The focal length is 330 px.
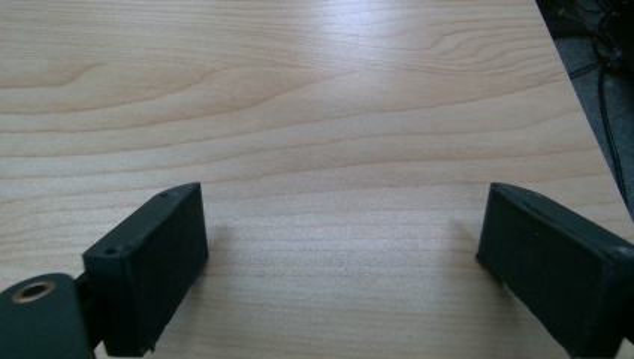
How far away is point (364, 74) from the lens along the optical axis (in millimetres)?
135

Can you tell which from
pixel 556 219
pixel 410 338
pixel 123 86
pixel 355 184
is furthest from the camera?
pixel 123 86

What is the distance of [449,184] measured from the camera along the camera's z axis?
0.11 metres

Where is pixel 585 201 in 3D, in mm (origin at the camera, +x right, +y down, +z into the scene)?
(91, 7, 109)

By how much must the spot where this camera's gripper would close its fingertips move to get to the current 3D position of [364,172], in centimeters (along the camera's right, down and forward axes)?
(0.8, -1.1, 0.1)

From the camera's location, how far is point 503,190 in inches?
3.23

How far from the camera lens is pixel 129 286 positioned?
58 millimetres

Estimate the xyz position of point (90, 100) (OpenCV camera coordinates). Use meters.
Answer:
(-0.090, -0.032, 0.129)

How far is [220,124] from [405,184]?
0.235ft

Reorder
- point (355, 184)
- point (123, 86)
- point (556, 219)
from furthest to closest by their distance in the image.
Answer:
point (123, 86), point (355, 184), point (556, 219)

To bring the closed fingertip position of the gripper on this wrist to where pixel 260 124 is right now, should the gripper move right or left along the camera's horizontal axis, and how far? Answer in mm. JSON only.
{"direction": "left", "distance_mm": 30}

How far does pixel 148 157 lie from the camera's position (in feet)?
0.38

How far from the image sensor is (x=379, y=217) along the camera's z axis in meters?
0.11

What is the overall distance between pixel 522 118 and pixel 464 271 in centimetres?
6.8

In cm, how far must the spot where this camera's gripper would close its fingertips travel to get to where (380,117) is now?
3.8

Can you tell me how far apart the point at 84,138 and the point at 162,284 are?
0.08 meters

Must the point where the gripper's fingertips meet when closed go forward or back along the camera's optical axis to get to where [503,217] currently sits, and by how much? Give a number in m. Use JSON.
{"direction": "back", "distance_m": 0.031}

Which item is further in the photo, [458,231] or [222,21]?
[222,21]

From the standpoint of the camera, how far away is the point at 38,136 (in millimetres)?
120

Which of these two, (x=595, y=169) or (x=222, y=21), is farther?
(x=222, y=21)

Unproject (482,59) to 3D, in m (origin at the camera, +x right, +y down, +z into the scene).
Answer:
(0.072, -0.053, 0.140)

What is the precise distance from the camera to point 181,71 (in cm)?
13.6

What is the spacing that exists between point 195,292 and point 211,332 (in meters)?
0.01

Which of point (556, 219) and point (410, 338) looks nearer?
point (556, 219)

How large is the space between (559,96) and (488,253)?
0.08 metres

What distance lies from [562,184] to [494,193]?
49 mm

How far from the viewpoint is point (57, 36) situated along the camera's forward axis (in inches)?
5.77
